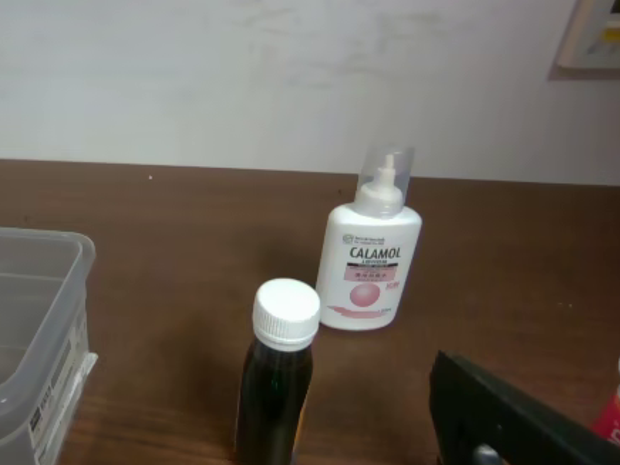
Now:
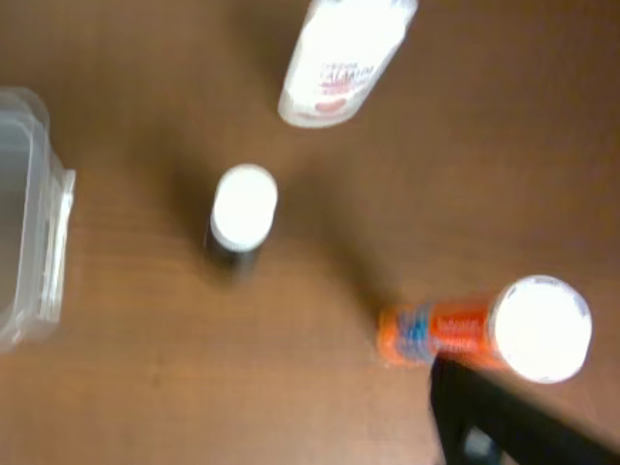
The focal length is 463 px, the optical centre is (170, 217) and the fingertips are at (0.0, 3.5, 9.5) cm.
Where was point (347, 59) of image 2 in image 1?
[373, 233]
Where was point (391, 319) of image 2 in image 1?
out of view
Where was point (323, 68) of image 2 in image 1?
[352, 244]
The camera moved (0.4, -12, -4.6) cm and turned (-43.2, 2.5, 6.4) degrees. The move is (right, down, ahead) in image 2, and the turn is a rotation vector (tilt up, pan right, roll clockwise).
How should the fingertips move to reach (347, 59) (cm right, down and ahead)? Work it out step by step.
In image 1: (373, 233)
Lens distortion: small
With the camera's turn undone = (373, 233) rotated by (43.2, -2.5, -6.4) degrees = (391, -218)
Shift in y = -218 - 59 = -277 px
Pixels from centre = -218 - 217 = -435 px
Depth = (focal length * move down - pixels from centre * move ahead) / shift = (463 * (-12) - (-435) * (-4.6)) / (-277) = (-5556 - 2001) / (-277) = -7557 / (-277) = 27.3 cm
Right of the camera = (x - centre x) * depth / focal length = (347 - 170) * 27.3 / 463 = 10.4 cm
Down from the camera = (y - centre y) * depth / focal length = (59 - 217) * 27.3 / 463 = -9.3 cm
From the fingertips = (right, down, depth) - fingertips = (10.4, -9.3, 27.3) - (0.0, 3.5, 9.5) = (10.4, -12.8, 17.8) cm
If I closed now, would that point be between the fingertips? no
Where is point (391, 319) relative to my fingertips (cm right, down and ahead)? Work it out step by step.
In image 1: out of view, so can't triangulate
Depth by eye ≈ 30.7 cm
Right of the camera ≈ 14.8 cm
Down from the camera ≈ 6.8 cm
From the fingertips = (right, down, depth) - fingertips = (14.8, 6.8, 30.7) - (0.0, 3.5, 9.5) = (14.8, 3.3, 21.2) cm
If I closed now, would that point be between the fingertips? no
